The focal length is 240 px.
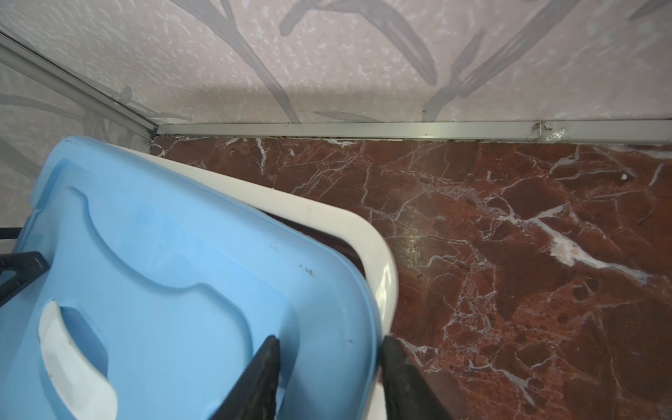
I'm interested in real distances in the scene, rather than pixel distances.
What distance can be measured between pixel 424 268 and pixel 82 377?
27.8 cm

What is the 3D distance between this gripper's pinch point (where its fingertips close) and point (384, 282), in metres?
0.035

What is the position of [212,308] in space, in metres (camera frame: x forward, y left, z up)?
(0.117, 0.056, -0.045)

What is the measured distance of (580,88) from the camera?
22.4 centimetres

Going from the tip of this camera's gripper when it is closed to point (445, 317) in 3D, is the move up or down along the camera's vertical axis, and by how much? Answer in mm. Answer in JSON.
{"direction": "down", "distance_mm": 49}

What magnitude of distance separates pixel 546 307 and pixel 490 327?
5.0 centimetres

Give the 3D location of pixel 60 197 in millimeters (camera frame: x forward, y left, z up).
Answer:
(202, 228, 12)

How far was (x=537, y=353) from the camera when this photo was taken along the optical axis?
207 millimetres

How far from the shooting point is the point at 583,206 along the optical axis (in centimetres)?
21.9

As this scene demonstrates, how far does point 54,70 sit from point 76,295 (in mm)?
458

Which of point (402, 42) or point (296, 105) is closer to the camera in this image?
point (402, 42)

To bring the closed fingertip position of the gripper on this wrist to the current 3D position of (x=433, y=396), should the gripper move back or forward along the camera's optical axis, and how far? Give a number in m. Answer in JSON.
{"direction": "back", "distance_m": 0.030}

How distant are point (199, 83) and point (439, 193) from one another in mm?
377

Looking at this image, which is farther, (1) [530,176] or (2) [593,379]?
(1) [530,176]

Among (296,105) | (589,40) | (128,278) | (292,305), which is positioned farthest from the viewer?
(296,105)

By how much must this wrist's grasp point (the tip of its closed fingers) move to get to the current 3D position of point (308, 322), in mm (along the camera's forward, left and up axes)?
(1, 7, 9)

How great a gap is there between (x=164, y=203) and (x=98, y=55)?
1.260 feet

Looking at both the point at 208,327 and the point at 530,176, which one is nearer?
the point at 208,327

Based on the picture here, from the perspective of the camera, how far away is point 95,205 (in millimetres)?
181

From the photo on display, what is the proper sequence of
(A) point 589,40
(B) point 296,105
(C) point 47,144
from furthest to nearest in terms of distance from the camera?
(C) point 47,144
(B) point 296,105
(A) point 589,40

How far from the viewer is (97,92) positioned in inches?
17.64

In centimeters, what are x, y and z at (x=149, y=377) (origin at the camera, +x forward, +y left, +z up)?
(12.3, 9.2, -8.1)

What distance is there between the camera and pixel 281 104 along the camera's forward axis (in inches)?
14.29

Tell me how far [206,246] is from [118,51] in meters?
0.389

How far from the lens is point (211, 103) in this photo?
0.409 meters

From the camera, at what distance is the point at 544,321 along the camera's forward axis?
0.210 meters

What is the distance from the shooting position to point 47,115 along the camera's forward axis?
16.44 inches
